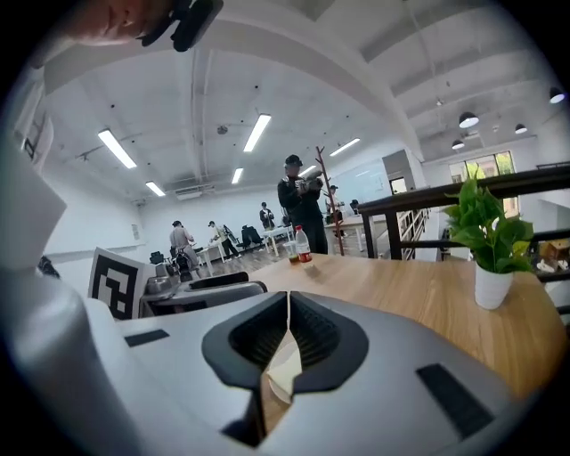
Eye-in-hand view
Less than 8 meters between the lens and the spot at (372, 186)? yes
Less than 6 meters between the lens and the spot at (327, 125)? yes
Less than 0.34 meters between the lens and the spot at (291, 258)? no
Less than 2.6 meters between the lens and the spot at (232, 186)? no
Less than 1 meter between the lens and the spot at (221, 115)? no
Less than 10 meters between the lens and the spot at (219, 195)? yes
